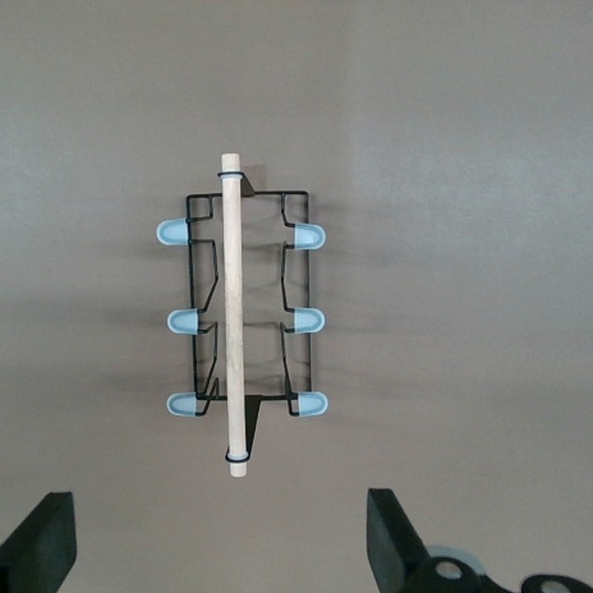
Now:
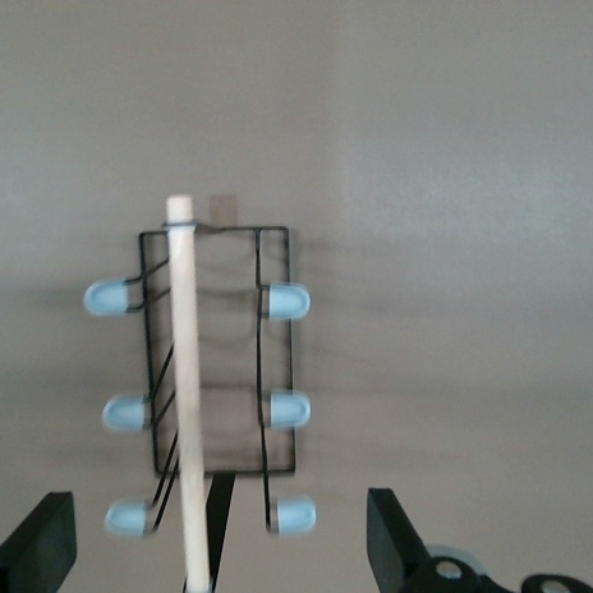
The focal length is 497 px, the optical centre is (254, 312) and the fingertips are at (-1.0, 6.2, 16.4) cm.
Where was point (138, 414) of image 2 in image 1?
[194, 321]
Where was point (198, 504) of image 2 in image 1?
[240, 383]
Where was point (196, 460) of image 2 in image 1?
[239, 352]
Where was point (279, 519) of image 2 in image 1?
[299, 404]
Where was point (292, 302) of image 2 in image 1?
[311, 236]
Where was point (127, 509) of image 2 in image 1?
[182, 396]
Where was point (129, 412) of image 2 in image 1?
[188, 319]
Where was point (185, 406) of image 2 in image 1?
[232, 308]
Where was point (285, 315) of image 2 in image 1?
[307, 246]
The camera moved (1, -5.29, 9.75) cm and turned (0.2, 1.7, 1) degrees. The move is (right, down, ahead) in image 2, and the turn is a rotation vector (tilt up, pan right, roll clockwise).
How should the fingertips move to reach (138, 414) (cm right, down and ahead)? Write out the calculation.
Same point in image 1: (194, 321)
Lens distortion: small
Corrected for the turn = (194, 321) rotated by (-0.2, -1.7, -1) degrees = (179, 324)
Disparity in y = 324 - 414 = -90 px
Pixels from centre = 324 - 312 = 12 px
Depth = (focal length × move down - pixels from centre × move ahead) / disparity = (497 × (-5.29) - 12 × 9.75) / (-90) = (-2629.13 - 117) / (-90) = -2746.13 / (-90) = 30.5 cm
Right of the camera = (x - centre x) × depth / focal length = (138 - 254) × 30.5 / 497 = -7.1 cm
Down from the camera = (y - centre y) × depth / focal length = (414 - 312) × 30.5 / 497 = 6.3 cm
From the fingertips = (right, down, depth) - fingertips = (-7.1, 6.3, 30.5) - (-1.0, 6.2, 16.4) = (-6.1, 0.1, 14.1) cm
Would the fingertips close on that exact spot? no
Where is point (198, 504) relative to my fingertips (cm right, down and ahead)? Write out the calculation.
Same point in image 1: (240, 383)
Lens distortion: small
Corrected for the turn = (240, 383) rotated by (-0.2, -1.7, -1) degrees = (226, 385)
Disparity in y = 385 - 504 = -119 px
Pixels from centre = 385 - 312 = 73 px
Depth = (focal length × move down - pixels from centre × move ahead) / disparity = (497 × (-5.29) - 73 × 9.75) / (-119) = (-2629.13 - 711.75) / (-119) = -3340.88 / (-119) = 28.1 cm
Right of the camera = (x - centre x) × depth / focal length = (198 - 254) × 28.1 / 497 = -3.2 cm
Down from the camera = (y - centre y) × depth / focal length = (504 - 312) × 28.1 / 497 = 10.9 cm
From the fingertips = (right, down, depth) - fingertips = (-3.2, 10.9, 28.1) - (-1.0, 6.2, 16.4) = (-2.2, 4.7, 11.7) cm
Would the fingertips close on that exact spot? no
